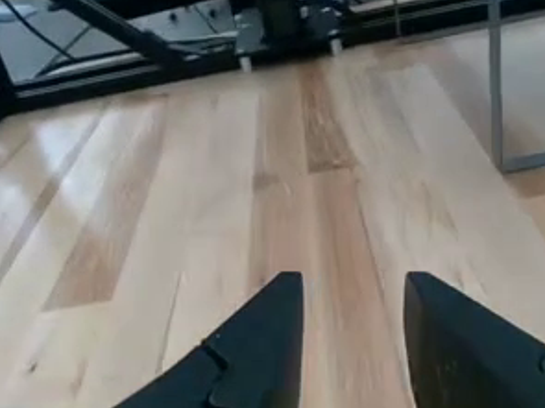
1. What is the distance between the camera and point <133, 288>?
38.5 centimeters.
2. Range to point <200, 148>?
54.7 centimeters.
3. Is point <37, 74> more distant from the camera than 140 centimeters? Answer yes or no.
No.
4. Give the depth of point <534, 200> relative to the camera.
37.0 centimeters.
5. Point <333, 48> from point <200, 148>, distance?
24.0 centimeters.
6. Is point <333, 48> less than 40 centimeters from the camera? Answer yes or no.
No.
